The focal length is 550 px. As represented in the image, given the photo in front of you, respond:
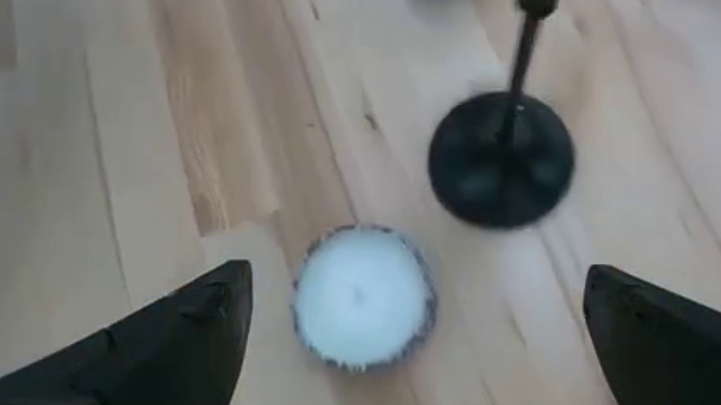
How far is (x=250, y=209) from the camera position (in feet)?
0.905

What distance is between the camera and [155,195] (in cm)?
28.7

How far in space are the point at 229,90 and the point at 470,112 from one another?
13.1cm

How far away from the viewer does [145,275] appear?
0.274m

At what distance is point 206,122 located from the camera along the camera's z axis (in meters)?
0.296

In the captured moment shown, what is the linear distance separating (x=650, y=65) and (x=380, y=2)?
5.60 inches

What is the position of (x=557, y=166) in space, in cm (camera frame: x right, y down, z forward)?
(8.9, -1.6, 24.6)

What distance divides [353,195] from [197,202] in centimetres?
8.1

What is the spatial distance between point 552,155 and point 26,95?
29.6 cm

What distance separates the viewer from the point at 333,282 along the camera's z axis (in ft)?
0.753

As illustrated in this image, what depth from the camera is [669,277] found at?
0.233 meters

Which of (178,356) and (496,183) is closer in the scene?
(178,356)

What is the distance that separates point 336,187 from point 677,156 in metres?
0.159

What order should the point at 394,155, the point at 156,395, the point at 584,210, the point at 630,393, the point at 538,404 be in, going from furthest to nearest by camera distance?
the point at 394,155 → the point at 584,210 → the point at 538,404 → the point at 630,393 → the point at 156,395

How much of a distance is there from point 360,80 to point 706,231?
177 millimetres

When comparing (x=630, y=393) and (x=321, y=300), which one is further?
(x=321, y=300)

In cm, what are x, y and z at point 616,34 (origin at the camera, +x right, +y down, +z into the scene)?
(12.9, -8.4, 27.0)

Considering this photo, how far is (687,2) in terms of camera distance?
0.269m

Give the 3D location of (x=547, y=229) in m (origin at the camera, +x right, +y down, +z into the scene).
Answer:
(0.085, 0.012, 0.248)

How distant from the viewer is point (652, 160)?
0.249 metres

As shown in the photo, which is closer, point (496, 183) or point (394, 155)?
point (496, 183)

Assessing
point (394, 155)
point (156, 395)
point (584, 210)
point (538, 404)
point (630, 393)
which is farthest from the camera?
point (394, 155)

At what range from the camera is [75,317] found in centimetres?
27.2
